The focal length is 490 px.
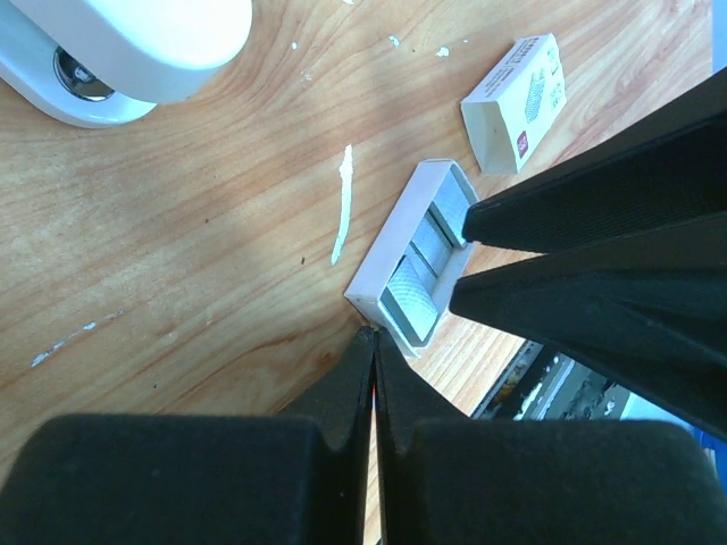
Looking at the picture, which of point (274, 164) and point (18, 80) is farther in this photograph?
point (274, 164)

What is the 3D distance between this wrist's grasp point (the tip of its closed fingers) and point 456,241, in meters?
0.04

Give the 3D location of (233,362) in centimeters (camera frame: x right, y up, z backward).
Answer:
(-3.2, -2.2, -12.0)

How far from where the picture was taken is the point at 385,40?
149 mm

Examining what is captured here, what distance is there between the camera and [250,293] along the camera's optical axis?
0.12m

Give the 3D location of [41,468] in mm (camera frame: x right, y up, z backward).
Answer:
(-21, -13, -32)

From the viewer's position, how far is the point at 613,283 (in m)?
0.10

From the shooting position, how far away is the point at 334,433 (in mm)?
73

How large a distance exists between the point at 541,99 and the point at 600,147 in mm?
83

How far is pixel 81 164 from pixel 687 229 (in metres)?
0.11

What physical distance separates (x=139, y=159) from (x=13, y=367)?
0.148 feet

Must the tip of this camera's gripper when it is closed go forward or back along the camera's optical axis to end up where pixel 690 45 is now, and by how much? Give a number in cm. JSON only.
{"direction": "forward", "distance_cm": 28.1}

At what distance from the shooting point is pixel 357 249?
0.485 feet

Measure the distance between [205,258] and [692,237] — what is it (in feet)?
0.33

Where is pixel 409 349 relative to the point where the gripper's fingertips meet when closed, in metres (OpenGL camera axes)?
(0.012, -0.004, -0.001)

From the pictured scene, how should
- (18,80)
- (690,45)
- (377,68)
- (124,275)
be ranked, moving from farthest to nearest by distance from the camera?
(690,45), (377,68), (124,275), (18,80)

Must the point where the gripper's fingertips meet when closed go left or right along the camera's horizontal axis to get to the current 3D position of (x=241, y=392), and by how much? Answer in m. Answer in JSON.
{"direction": "left", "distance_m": 0.033}

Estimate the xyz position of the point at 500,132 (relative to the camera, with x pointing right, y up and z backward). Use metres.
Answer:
(0.049, 0.050, -0.176)

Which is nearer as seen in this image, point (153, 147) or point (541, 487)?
point (541, 487)

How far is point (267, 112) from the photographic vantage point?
121 millimetres

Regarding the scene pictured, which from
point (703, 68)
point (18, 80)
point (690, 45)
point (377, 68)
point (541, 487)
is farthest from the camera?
point (703, 68)

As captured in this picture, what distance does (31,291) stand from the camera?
0.291 feet

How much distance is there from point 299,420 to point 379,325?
11.3 cm

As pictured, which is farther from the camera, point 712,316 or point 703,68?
point 703,68

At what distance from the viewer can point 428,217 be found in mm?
153

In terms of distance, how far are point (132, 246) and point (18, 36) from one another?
4.0cm

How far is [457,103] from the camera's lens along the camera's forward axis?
0.585ft
